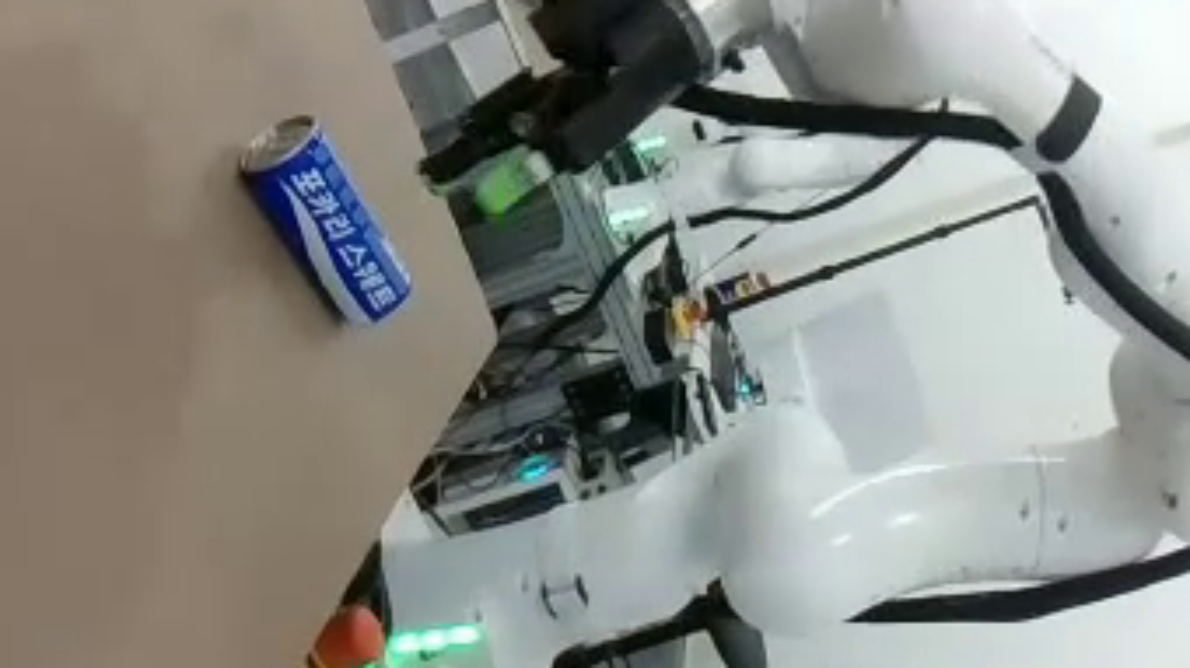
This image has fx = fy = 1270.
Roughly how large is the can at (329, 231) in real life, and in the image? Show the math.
Actual span ≈ 14.2 cm
Opposite edges: (268, 129), (383, 321)
Span in pixels = √((383 - 268)² + (321 - 129)²) = 224 px
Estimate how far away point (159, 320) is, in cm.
59.2
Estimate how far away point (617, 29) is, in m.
0.694
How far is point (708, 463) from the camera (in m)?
0.985
